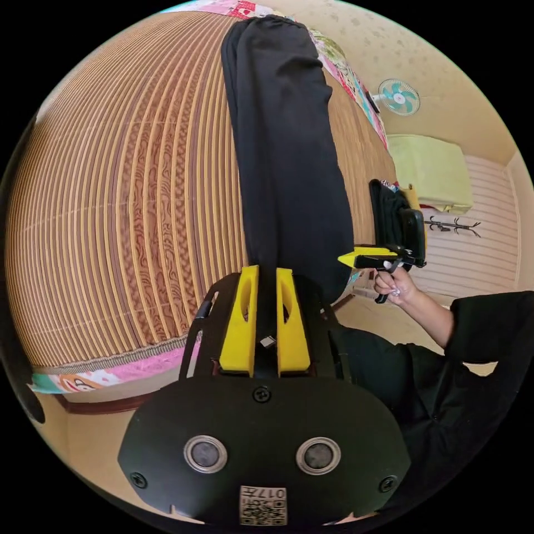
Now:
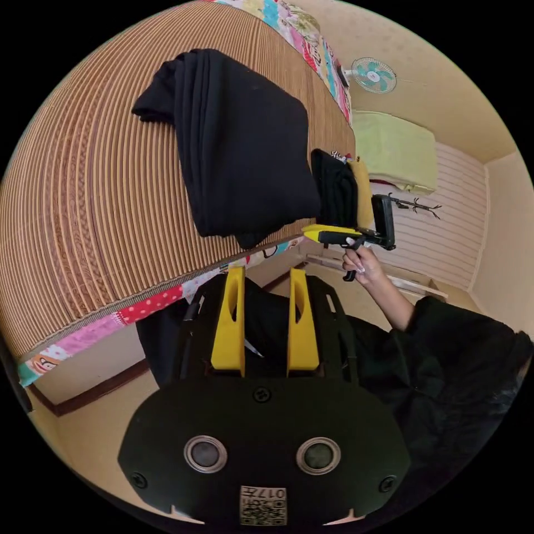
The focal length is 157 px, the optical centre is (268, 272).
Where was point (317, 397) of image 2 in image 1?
on the gripper
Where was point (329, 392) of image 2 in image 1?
on the gripper
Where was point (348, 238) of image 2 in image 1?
moved
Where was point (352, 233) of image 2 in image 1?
moved
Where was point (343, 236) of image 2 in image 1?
moved
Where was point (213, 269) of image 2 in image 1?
hidden
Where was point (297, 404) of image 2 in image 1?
on the gripper
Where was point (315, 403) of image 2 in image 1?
on the gripper
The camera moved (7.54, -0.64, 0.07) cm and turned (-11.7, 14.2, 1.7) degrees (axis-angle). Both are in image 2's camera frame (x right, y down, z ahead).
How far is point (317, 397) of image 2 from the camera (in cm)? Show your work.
In image 1: it moves with the camera, so can't triangulate
Estimated depth ~ 4.4 cm
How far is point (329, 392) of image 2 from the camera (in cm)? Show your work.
In image 1: it moves with the camera, so can't triangulate
Estimated depth ~ 4.5 cm
